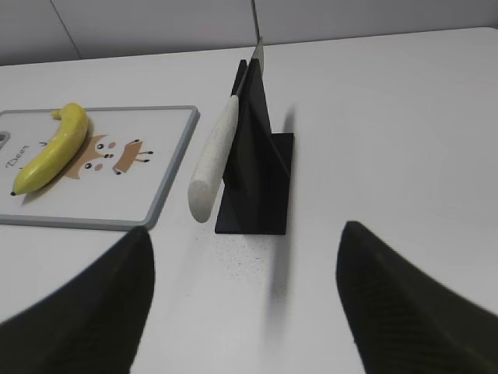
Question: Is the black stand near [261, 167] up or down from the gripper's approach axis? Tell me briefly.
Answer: Go down.

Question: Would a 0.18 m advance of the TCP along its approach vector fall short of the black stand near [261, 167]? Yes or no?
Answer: yes

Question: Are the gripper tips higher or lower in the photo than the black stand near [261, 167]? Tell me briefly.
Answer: In the photo, the gripper tips appear lower than the black stand near [261, 167].

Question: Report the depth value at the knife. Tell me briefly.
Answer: Close to 0.292 m.

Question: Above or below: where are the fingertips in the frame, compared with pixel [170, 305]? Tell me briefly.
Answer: The fingertips appear above pixel [170, 305] in the frame.

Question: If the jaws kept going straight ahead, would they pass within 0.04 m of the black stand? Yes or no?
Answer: no

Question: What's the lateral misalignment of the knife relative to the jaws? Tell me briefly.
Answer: From here, 0.019 m left.

